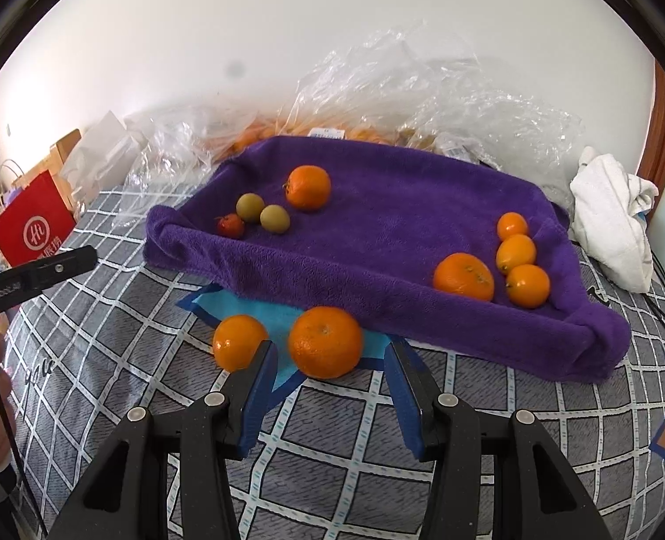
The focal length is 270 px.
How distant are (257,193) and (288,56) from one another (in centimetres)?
28.2

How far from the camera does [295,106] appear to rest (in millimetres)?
350

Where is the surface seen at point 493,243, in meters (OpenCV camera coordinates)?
(0.143, -0.024, 0.211)

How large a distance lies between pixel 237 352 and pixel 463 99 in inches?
15.74

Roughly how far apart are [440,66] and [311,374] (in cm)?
41.7

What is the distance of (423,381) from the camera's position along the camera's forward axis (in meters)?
0.08

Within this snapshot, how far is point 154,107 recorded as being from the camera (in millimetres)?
442

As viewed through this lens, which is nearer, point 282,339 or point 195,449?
point 195,449

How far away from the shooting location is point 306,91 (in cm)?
34.1

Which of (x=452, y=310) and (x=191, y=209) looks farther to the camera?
(x=191, y=209)

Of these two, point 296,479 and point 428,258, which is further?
point 428,258

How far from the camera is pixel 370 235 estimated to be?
219 mm

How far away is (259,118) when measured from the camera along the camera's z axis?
1.209 ft

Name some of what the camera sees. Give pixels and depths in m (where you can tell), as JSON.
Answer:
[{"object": "white cloth", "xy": [612, 221]}, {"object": "purple towel-lined tray", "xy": [370, 226], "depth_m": 0.226}, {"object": "mandarin", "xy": [308, 187], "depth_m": 0.220}, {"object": "blue sheet", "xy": [255, 309]}, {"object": "small red fruit", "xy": [230, 226], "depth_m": 0.210}]

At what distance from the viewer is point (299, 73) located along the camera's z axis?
0.36 m

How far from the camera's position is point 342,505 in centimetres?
9.1

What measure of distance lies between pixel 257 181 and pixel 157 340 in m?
0.20

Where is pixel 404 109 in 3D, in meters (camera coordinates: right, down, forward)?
(0.103, -0.232, 0.332)
